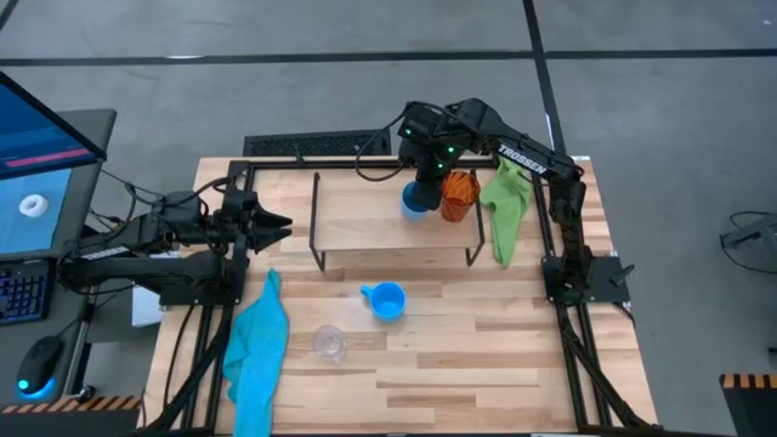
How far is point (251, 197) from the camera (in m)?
0.797
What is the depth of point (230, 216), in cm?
71.3
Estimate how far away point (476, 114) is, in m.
0.640
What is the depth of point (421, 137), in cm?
71.3
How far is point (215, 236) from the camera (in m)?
0.728
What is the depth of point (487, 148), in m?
0.675
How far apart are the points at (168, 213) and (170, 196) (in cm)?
3.3
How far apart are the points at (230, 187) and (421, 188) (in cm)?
36.6
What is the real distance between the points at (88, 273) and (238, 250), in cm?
39.2
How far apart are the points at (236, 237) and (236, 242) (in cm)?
1.6
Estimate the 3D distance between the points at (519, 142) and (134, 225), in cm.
71.6
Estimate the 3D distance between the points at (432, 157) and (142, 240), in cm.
55.6
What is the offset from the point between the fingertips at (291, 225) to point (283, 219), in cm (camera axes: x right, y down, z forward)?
-1.9, -1.2, 0.8
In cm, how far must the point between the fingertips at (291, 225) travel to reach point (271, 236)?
4.8
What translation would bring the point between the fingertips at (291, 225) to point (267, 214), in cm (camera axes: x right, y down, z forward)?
-5.0, -2.2, 0.3
